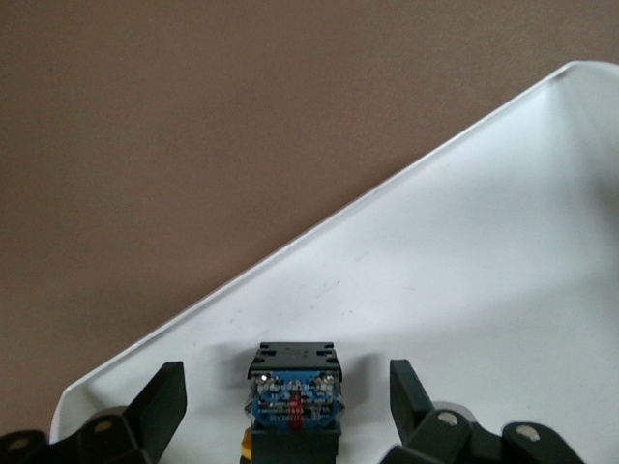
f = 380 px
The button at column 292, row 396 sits 14 centimetres from the camera.
